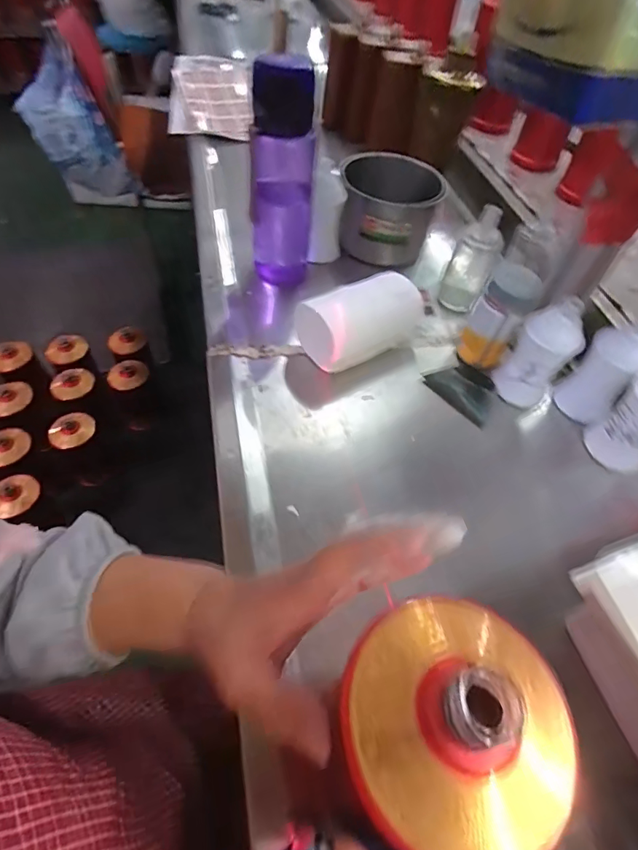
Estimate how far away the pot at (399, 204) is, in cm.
63.5
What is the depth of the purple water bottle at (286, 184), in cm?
51.5
